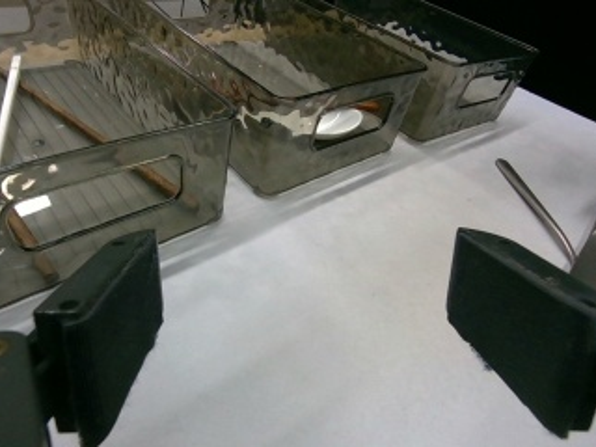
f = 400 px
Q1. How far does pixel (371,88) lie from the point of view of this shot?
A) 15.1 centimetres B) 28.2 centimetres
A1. B) 28.2 centimetres

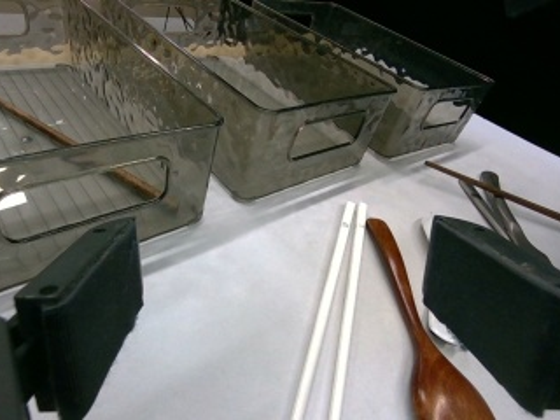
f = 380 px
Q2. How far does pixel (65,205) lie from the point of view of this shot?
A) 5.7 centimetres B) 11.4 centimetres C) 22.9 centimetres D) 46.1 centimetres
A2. C) 22.9 centimetres

